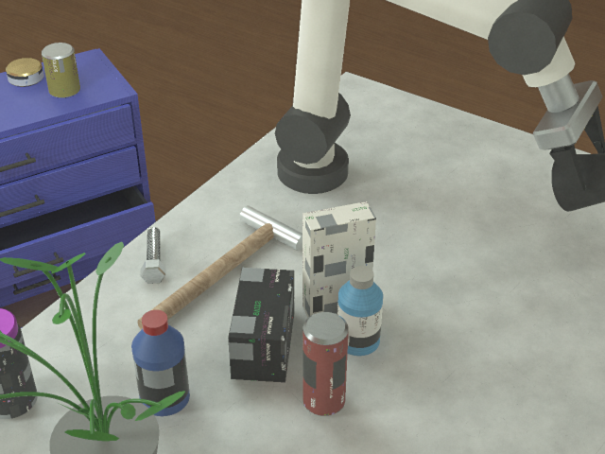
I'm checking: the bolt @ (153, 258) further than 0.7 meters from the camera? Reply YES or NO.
YES.
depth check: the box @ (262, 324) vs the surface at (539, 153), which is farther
The surface at (539, 153).
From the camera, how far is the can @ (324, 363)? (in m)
About 1.12 meters.
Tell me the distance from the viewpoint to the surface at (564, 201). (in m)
About 1.37 meters.
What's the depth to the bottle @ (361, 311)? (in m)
About 1.22 meters.
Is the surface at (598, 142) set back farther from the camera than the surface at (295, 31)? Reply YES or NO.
NO.
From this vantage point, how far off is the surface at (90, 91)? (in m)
About 2.29 meters.
